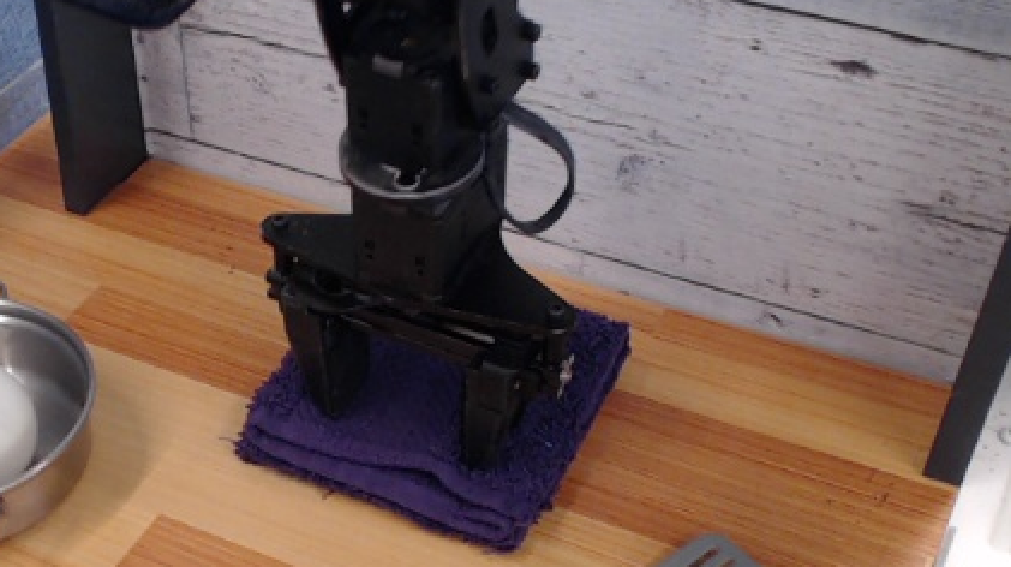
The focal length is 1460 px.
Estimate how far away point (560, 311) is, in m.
0.420
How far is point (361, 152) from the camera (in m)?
0.395
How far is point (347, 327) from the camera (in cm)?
47.5
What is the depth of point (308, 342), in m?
0.460
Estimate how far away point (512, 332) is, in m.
0.430
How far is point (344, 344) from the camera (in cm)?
47.5
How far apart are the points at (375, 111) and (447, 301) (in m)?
0.066
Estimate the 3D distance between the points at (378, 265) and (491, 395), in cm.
5.1
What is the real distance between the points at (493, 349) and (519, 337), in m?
0.008
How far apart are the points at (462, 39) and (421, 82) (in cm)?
1.9
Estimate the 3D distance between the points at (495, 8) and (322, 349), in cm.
13.4
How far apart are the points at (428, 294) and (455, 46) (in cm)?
8.5
